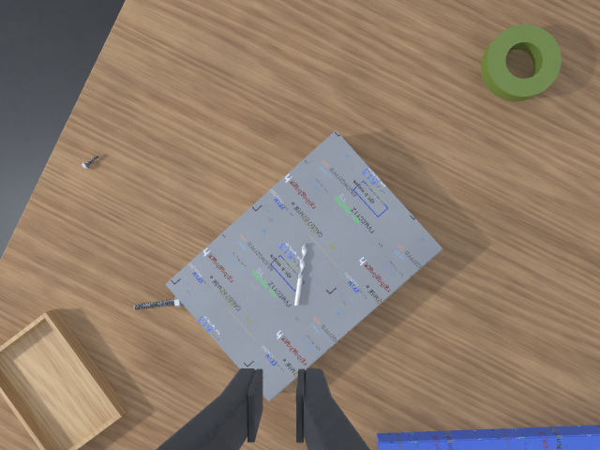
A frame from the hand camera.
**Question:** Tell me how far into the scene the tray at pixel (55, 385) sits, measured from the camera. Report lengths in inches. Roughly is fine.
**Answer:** approximately 19 inches

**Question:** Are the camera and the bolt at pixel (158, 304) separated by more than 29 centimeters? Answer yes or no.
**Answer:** yes

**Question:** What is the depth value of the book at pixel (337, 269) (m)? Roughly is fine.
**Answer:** approximately 0.44 meters

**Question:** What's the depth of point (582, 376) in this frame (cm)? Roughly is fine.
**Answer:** approximately 45 centimeters

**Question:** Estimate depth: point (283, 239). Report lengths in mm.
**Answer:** approximately 441 millimeters

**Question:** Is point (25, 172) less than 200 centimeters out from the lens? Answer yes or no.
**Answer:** yes

